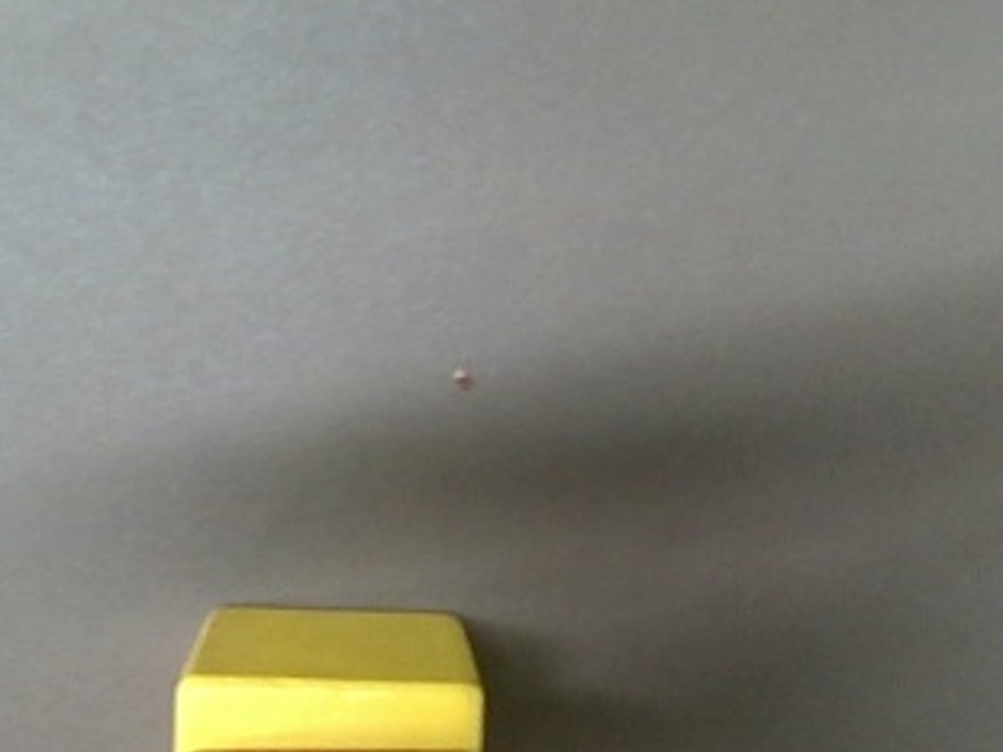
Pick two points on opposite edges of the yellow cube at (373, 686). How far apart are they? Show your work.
True span ≈ 4.8 cm
Edges: (179, 683), (482, 689)
Span in pixels = √((482 − 179)² + (689 − 683)²) = 303 px
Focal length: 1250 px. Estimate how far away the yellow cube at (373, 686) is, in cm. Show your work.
Depth = focal length × true span ÷ span in pixels = 1250 × 4.8 ÷ 303 = 19.8 cm
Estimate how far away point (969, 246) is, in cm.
22.9
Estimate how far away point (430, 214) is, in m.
0.226
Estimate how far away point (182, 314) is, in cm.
22.8
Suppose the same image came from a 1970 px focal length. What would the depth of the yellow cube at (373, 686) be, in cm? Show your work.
Depth = focal length × true span ÷ span in pixels = 1970 × 4.8 ÷ 303 = 31.2 cm
